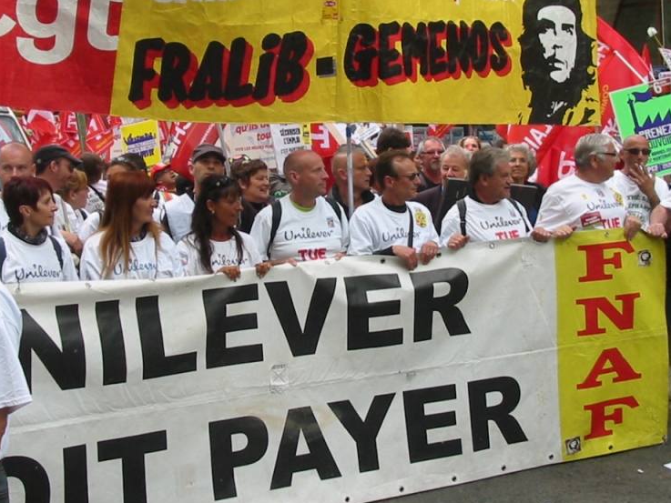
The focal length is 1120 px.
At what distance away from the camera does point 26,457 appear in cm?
491

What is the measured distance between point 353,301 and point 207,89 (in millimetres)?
1359

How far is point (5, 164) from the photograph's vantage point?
21.5ft

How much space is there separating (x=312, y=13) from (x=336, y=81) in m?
0.40

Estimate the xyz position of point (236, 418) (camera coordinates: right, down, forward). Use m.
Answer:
(-0.48, 0.81, 5.44)

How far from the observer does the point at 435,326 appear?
6.06 meters

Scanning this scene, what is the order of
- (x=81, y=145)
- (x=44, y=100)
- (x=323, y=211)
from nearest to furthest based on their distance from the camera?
1. (x=44, y=100)
2. (x=323, y=211)
3. (x=81, y=145)

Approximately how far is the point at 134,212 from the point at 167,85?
71cm

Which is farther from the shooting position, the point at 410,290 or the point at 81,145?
the point at 81,145

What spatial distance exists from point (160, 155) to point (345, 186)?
16.0ft

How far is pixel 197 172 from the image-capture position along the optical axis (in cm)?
735

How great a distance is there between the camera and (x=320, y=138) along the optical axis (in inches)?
418

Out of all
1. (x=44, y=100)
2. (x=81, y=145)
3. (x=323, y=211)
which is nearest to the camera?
(x=44, y=100)

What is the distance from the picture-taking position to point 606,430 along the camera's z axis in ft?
21.6

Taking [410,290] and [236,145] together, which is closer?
[410,290]

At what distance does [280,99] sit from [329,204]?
780 millimetres

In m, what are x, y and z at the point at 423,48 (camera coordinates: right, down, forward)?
(0.52, -1.19, 6.54)

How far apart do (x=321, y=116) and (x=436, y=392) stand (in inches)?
63.9

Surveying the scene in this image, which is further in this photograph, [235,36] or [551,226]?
[551,226]

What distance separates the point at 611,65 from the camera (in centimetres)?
1070

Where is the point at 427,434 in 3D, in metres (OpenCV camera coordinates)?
(0.48, 0.96, 5.97)

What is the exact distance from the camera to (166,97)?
5804mm

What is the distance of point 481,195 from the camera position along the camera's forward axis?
263 inches
